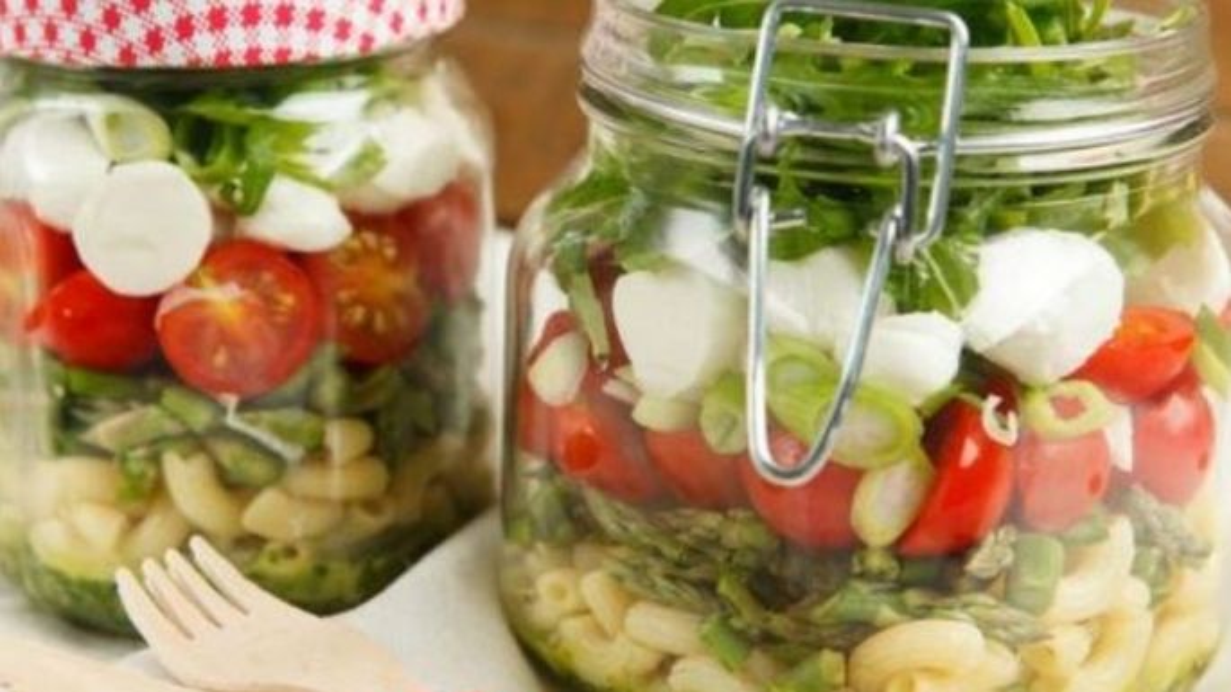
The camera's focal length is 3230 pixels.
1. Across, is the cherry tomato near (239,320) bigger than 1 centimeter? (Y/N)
Y
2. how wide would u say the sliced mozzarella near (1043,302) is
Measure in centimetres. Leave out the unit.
2.4
